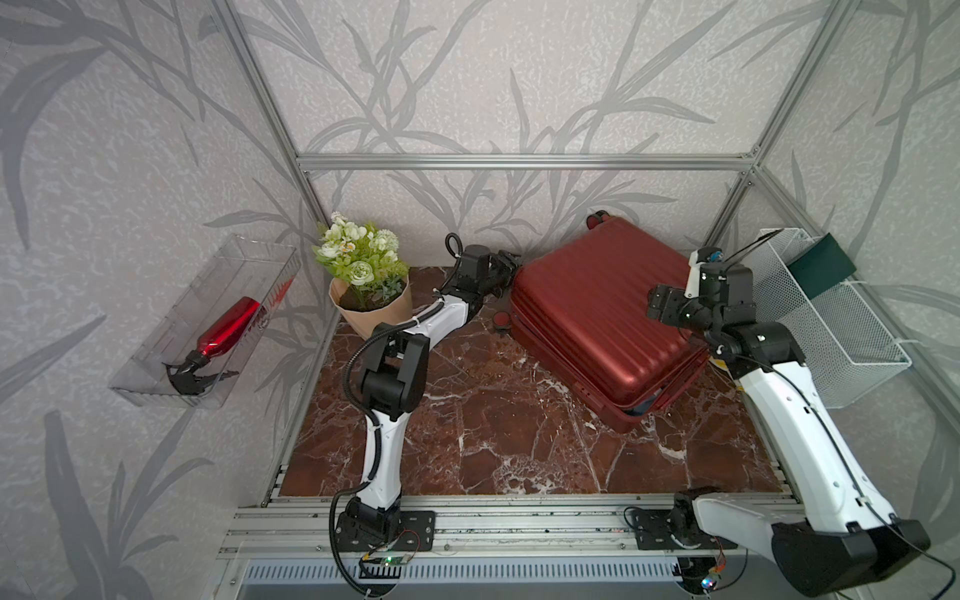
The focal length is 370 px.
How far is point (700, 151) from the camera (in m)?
0.969
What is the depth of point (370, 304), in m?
0.988
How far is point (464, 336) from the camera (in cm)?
106.8
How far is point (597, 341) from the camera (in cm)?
79.9
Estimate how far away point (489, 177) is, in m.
1.023
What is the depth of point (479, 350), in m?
1.034
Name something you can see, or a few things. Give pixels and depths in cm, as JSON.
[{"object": "aluminium frame profiles", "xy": [354, 161], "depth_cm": 95.7}, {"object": "green white artificial flowers", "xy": [367, 257], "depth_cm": 86.6}]
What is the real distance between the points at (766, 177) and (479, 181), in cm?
74.2
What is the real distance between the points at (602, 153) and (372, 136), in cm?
59.2
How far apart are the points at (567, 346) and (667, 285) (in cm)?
26.8
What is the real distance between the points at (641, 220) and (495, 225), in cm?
45.2
